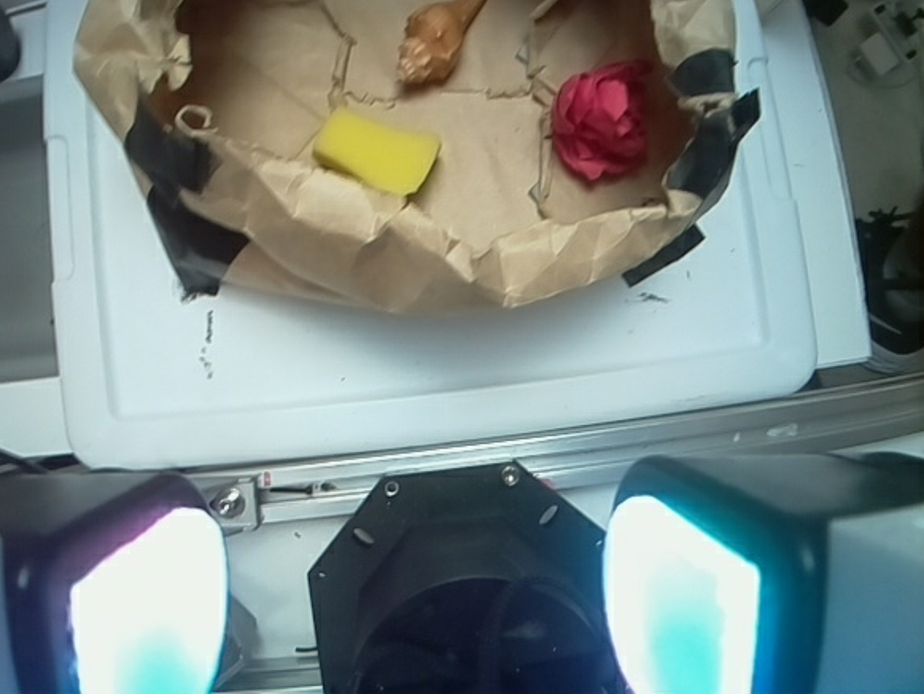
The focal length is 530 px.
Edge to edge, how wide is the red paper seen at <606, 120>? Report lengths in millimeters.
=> roughly 47 mm
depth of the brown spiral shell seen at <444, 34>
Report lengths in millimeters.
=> roughly 268 mm
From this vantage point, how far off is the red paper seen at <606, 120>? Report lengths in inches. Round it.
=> roughly 9 in
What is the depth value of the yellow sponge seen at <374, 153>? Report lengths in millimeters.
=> roughly 257 mm
